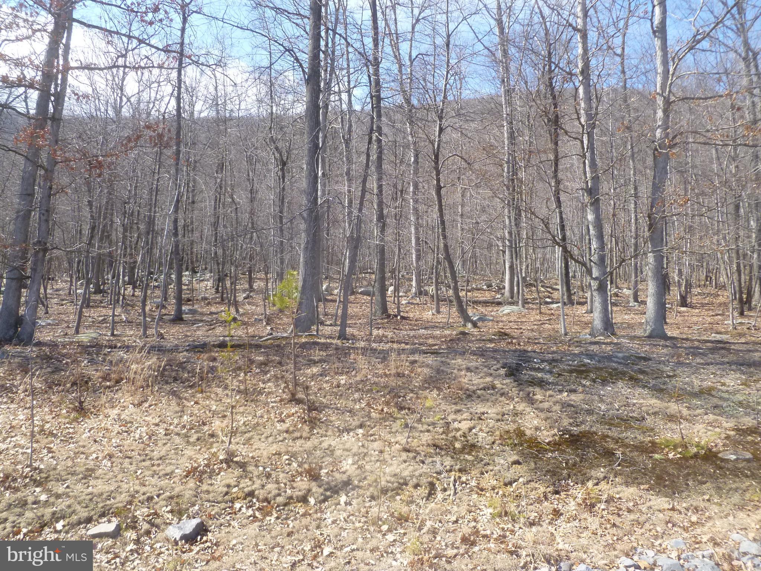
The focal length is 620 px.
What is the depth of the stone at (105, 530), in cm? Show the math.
Edges: (86, 531), (120, 531)
Actual size ≈ 28.7 cm
Size in the image = 120 - 86 = 34 px
Depth = focal length × actual size / size in the image = 620 × 28.7 / 34 = 523.4 cm
